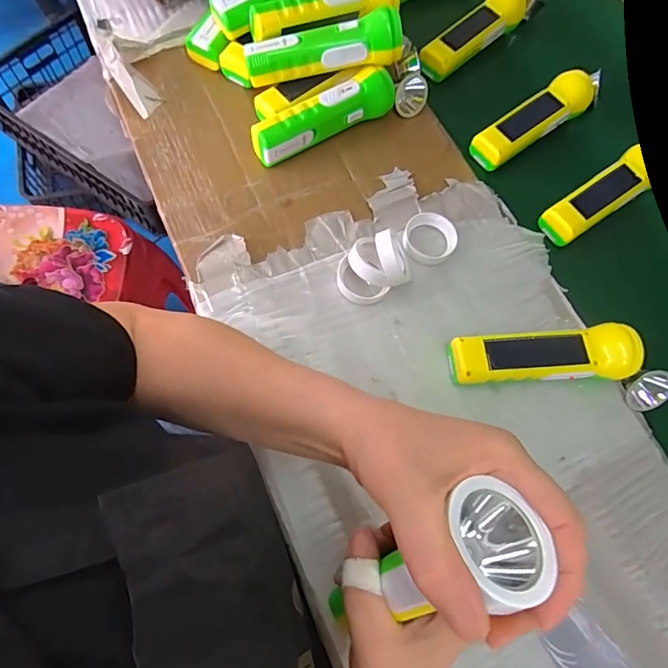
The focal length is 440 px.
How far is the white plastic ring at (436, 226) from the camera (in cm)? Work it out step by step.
Opposite edges: (402, 238), (458, 238)
True span ≈ 5.7 cm
Apparent span = 458 - 402 = 56 px
Depth = focal length · true span / apparent span = 440 · 5.7 / 56 = 44.8 cm
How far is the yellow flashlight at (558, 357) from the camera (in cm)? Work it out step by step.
Opposite edges: (448, 355), (644, 350)
True span ≈ 17.8 cm
Apparent span = √((644 - 448)² + (355 - 350)²) = 196 px
Depth = focal length · true span / apparent span = 440 · 17.8 / 196 = 40.0 cm
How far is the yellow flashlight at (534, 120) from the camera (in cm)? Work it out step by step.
Opposite edges: (475, 161), (600, 71)
True span ≈ 16.9 cm
Apparent span = √((600 - 475)² + (161 - 71)²) = 154 px
Depth = focal length · true span / apparent span = 440 · 16.9 / 154 = 48.3 cm
